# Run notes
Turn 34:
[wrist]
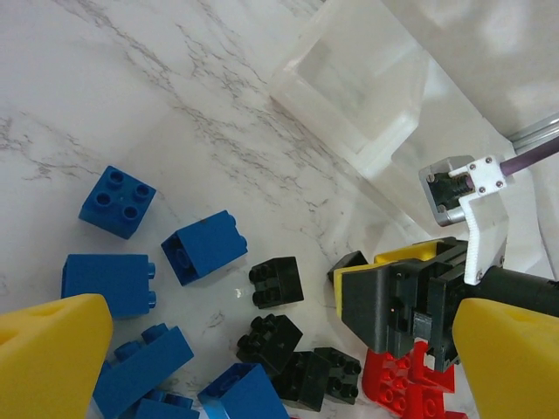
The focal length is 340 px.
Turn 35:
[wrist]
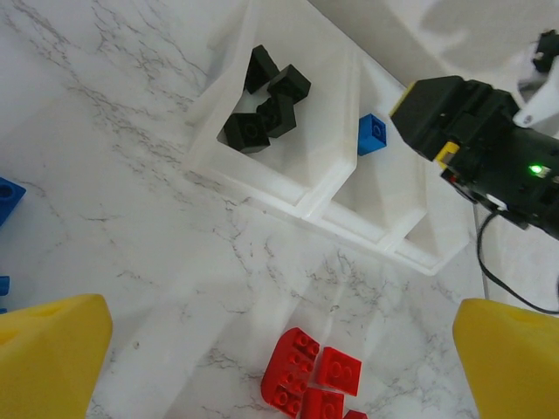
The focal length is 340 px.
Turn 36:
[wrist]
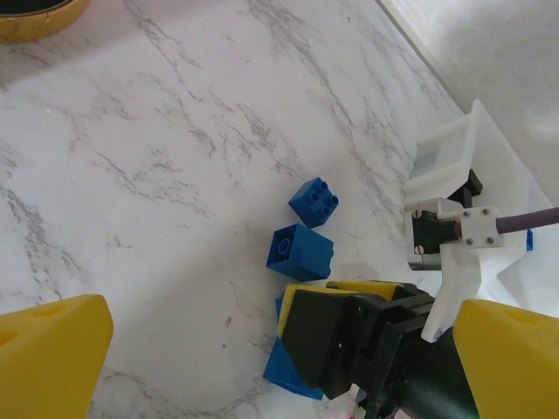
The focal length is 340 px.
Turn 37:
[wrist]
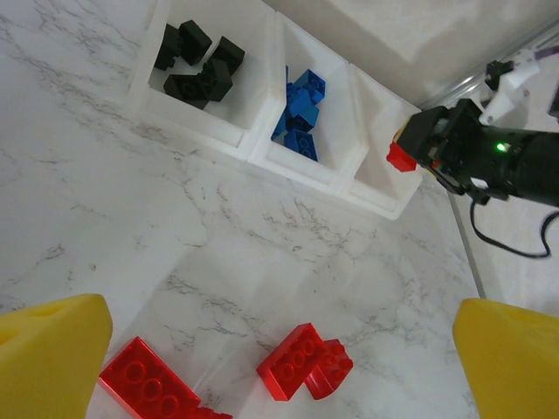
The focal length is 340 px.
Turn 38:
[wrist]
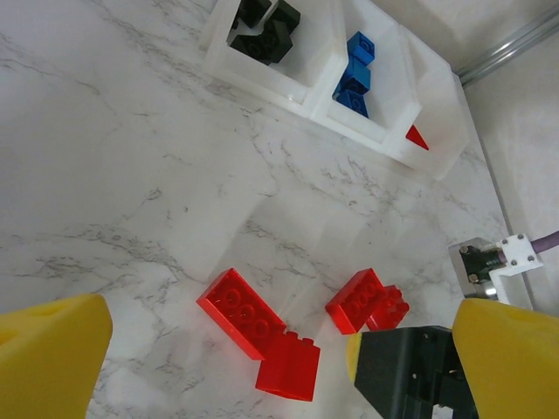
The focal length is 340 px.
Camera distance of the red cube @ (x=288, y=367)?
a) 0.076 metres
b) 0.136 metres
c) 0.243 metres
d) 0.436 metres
c
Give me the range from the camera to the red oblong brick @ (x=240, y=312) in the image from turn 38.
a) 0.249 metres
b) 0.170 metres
a
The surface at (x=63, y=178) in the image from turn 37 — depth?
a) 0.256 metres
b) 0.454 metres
a
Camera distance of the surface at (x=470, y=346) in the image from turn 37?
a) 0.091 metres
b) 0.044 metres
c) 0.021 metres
a
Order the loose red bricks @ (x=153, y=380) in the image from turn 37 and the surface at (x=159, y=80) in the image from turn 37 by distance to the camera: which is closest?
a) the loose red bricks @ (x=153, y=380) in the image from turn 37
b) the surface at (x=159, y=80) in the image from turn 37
a
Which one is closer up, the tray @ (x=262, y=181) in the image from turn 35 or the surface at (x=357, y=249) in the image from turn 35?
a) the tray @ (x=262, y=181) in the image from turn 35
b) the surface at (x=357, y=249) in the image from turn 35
a
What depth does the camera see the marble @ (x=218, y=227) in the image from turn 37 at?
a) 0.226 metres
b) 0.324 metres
b
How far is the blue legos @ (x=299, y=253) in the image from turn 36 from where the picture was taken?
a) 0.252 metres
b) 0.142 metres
a
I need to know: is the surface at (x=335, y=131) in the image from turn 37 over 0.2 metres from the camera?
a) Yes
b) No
a
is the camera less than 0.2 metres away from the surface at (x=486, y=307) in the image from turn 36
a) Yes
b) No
a
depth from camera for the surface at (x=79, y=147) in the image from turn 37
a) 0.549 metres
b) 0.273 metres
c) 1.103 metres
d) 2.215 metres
b
